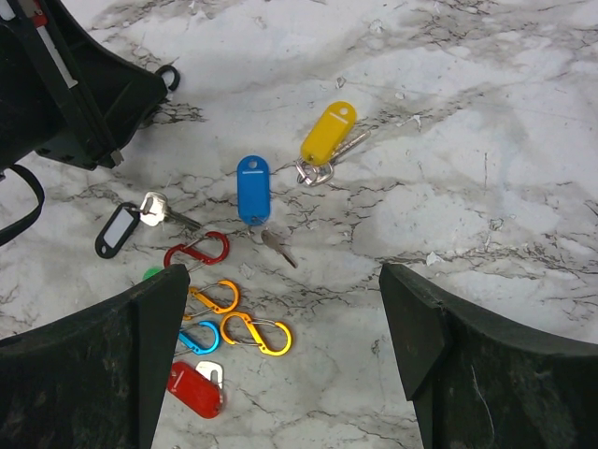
The spot at (304,87) is how far from the camera? Measure in millimeters. Just the number.
Answer: 258
The red tag at (194,390) is how far from the camera? Measure in millimeters. Just the number.
Answer: 250
The red clip at (198,251) is how far from the camera? Measure in millimeters. Just the number.
Answer: 264
The blue clip at (198,339) is how far from the camera? Measure in millimeters. Just the number.
Answer: 257
The blue-tagged key at (252,190) is how far from the camera? Measure in millimeters. Just the number.
Answer: 253
The yellow-tagged key at (329,133) is how far from the camera? Measure in millimeters. Just the number.
Answer: 246
How much is the distance from the black-framed tag at (117,230) to the red tag at (194,390)? Measure in millimeters. Just the number.
Answer: 131
